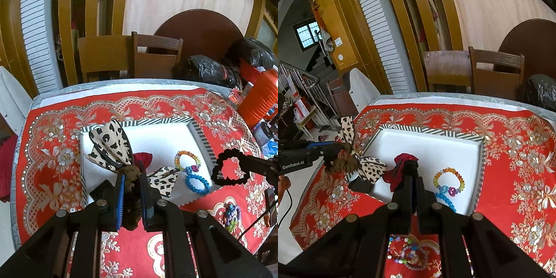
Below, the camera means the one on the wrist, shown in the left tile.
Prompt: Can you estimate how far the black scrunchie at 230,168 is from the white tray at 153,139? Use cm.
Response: 26.9

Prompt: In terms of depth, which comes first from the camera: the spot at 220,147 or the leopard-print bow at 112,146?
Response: leopard-print bow at 112,146

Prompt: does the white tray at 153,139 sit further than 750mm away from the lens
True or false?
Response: False.

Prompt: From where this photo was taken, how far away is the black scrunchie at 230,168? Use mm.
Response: 342

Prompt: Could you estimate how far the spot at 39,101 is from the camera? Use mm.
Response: 397

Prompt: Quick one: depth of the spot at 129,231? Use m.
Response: 0.219

